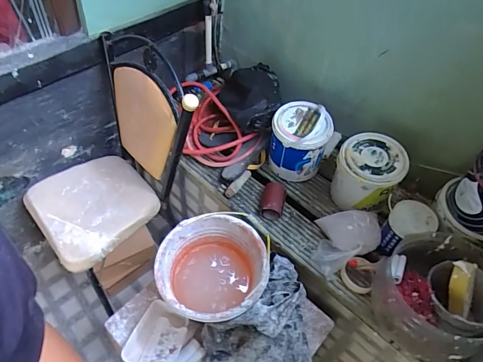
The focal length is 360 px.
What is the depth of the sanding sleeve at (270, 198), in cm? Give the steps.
Edge pixels: (277, 182), (268, 219)
Actual size ~ 11.8 cm
Size in the image = sqrt((277 - 268)**2 + (219 - 182)**2) = 38 px
Depth = focal length * actual size / size in the image = 360 * 11.8 / 38 = 111.8 cm
